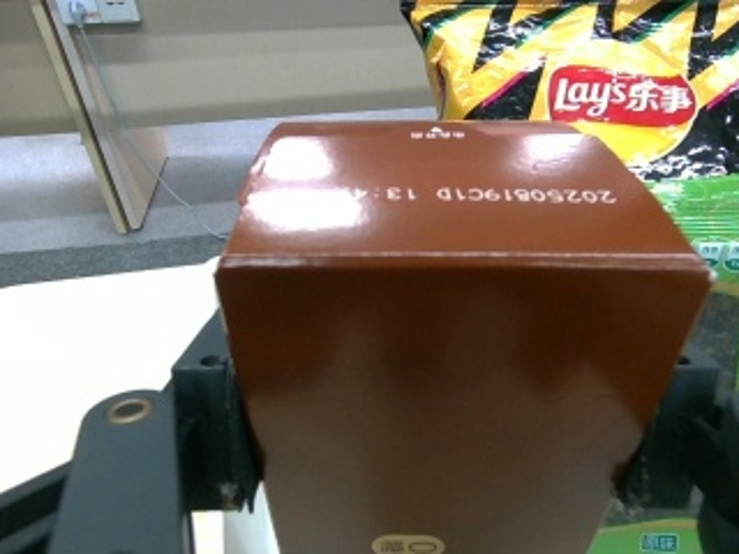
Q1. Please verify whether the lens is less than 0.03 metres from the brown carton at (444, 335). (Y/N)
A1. N

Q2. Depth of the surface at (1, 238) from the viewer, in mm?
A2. Around 1477 millimetres.

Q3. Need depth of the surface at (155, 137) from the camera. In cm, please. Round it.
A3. Around 176 centimetres.

